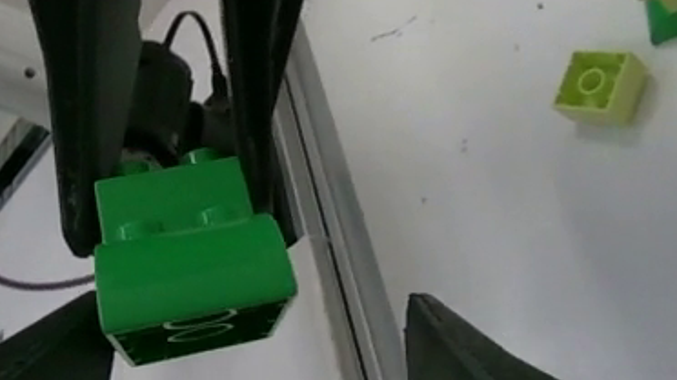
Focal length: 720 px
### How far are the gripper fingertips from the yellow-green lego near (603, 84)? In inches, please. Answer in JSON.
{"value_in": 10.3}

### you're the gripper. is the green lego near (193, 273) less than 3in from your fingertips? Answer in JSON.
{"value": true}

